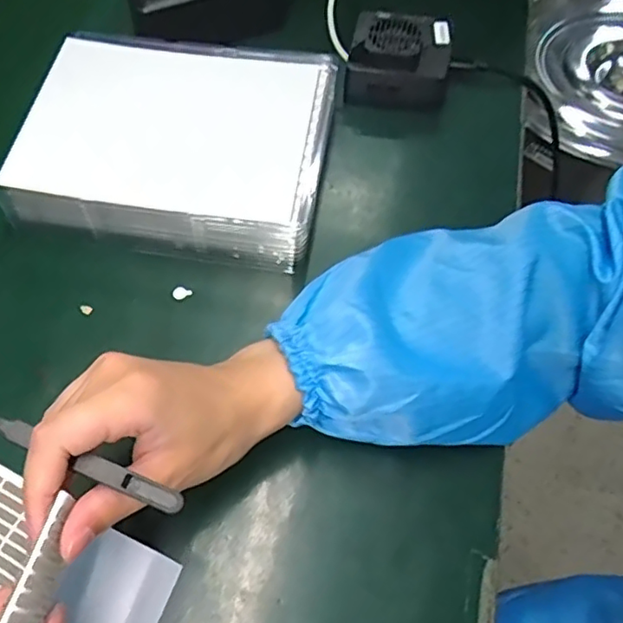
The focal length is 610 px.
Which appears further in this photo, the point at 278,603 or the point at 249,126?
the point at 249,126

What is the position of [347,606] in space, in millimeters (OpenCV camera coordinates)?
(18, 152, 311)

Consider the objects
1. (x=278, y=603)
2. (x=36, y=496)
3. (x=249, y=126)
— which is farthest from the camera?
(x=249, y=126)

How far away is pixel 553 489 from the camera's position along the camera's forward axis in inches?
41.86

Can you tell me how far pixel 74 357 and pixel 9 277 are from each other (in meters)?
0.080

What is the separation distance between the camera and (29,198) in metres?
0.405

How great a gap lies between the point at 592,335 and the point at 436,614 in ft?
0.571

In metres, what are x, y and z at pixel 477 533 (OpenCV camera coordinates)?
(0.090, 0.122, 0.340)

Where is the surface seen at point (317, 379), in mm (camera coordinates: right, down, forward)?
(3, 36, 319)

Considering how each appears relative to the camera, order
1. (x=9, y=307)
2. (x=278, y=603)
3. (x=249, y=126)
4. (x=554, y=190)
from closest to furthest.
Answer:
(x=278, y=603)
(x=9, y=307)
(x=249, y=126)
(x=554, y=190)

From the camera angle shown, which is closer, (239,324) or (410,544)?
(410,544)

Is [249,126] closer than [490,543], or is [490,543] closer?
[490,543]

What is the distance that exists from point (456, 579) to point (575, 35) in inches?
36.05

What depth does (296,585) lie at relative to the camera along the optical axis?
314 millimetres

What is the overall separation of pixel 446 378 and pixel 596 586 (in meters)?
0.349

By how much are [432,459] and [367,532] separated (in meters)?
0.057

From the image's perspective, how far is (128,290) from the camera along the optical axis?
1.338 feet

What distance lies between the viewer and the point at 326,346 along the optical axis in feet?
1.065

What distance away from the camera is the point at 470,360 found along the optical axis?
0.332 meters

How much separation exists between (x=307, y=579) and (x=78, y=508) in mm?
132

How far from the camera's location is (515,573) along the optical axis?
39.64 inches

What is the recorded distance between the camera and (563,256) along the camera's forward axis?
1.188 ft

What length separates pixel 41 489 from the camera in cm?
23.7
